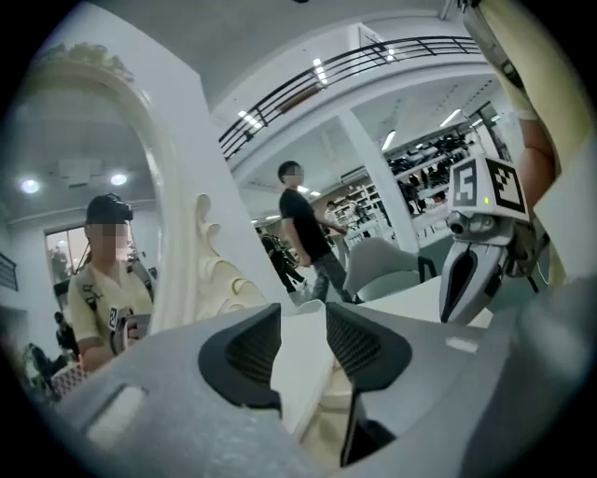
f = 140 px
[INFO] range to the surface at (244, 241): 361 millimetres
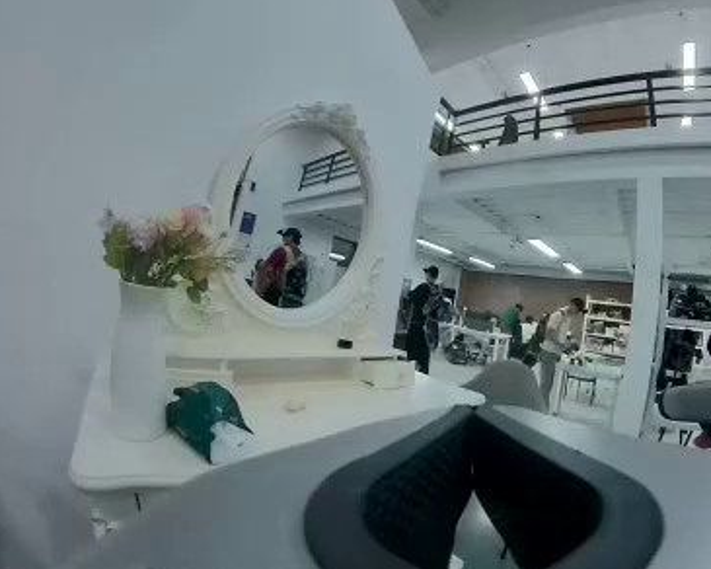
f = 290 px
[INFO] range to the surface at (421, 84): 1114 millimetres
